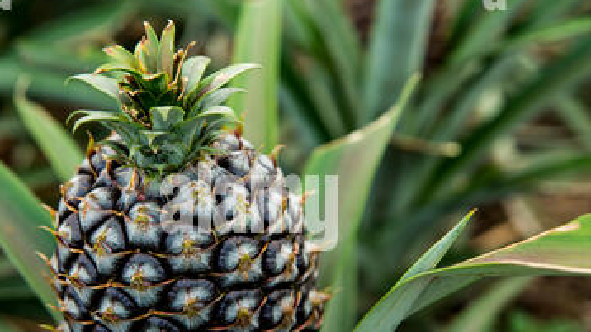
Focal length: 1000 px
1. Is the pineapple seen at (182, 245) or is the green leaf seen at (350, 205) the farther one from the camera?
the green leaf
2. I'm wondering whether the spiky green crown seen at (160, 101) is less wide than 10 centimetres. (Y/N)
Y
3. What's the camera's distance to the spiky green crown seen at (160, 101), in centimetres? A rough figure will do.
47 centimetres
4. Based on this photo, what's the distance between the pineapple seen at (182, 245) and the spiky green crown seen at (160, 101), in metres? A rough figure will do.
0.07 metres
